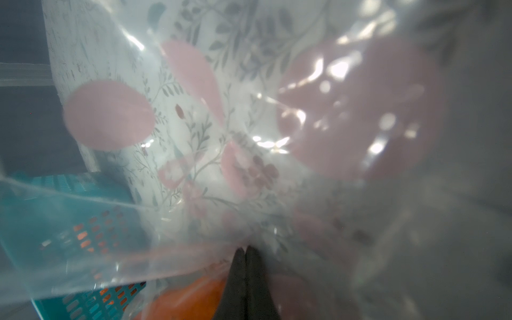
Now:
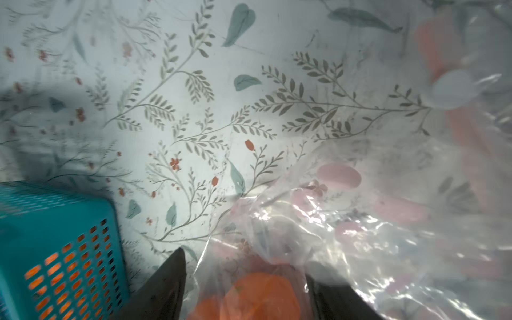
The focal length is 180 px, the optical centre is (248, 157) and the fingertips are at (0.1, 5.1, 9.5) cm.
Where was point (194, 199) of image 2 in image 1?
[162, 189]
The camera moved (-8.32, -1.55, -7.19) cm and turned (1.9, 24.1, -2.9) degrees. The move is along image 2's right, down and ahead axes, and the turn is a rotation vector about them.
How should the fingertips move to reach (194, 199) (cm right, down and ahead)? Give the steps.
In image 1: (162, 189)
Lens distortion: small
With the camera's turn undone = (162, 189) rotated by (-1.9, -24.1, 2.9) degrees = (32, 201)
Disparity in x = 32 - 194 = -162 px
Pixels from centre = 32 - 248 = -216 px
Depth = (focal length * move right - pixels from centre * move ahead) / disparity = (180 * (-8.32) - (-216) * (-7.19)) / (-162) = (-1497.6 - 1553.04) / (-162) = -3050.64 / (-162) = 18.8 cm
Right of the camera ~ -5.6 cm
Down from the camera ~ 4.1 cm
Offset = (right, down, depth) - fingertips = (-5.6, 4.1, 18.8) - (0.1, 5.1, 9.5) = (-5.7, -1.0, 9.3) cm
If I closed now, would that point be between the fingertips? no
